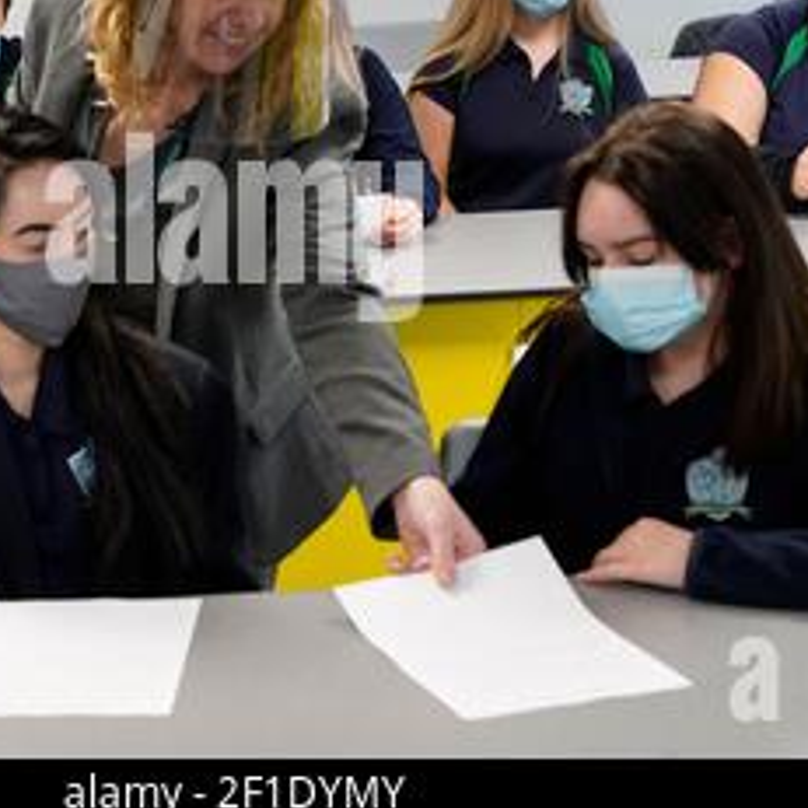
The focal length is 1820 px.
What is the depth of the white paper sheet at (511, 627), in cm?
156.8
